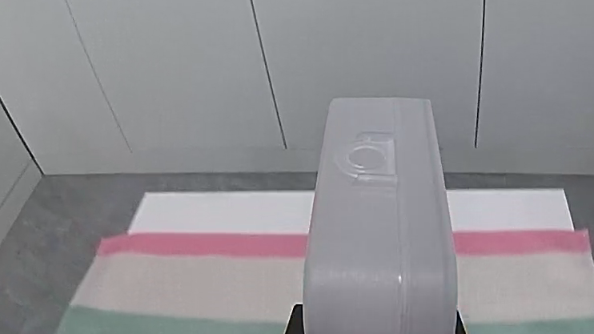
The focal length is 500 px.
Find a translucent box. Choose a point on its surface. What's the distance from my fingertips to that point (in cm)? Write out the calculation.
Where the fingertips would meet: pixel (372, 331), depth ≈ 12.9 cm
Translucent box: pixel (378, 282), depth ≈ 8.7 cm
Forward = object depth - fingertip depth = 8.7 - 12.9 = -4.2 cm
Right of the fingertips ≈ 0.1 cm
Down from the fingertips ≈ -2.1 cm
Straight-line distance = sqrt(forward^2 + right^2 + down^2) = sqrt((-4.2)^2 + 0.1^2 + (-2.1)^2) = 4.7 cm
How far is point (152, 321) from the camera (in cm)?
48.7
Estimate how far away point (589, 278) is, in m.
0.481
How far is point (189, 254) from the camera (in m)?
0.548
